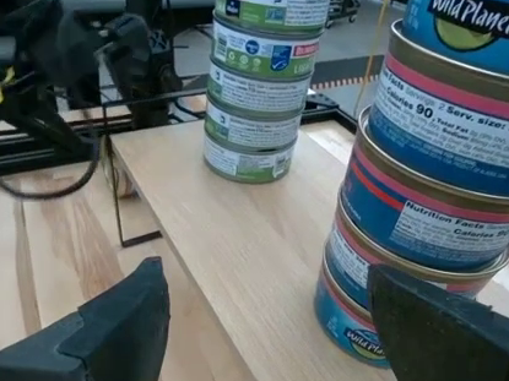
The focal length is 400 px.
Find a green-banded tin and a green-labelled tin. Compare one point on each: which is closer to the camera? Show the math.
Green-banded tin: pixel (253, 168), depth ≈ 34.2 cm
Green-labelled tin: pixel (270, 58), depth ≈ 28.2 cm
Compare the depths: 28.2 < 34.2
Closer: green-labelled tin
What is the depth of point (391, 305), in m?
0.092
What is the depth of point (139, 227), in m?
0.509
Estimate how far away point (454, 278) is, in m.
0.170
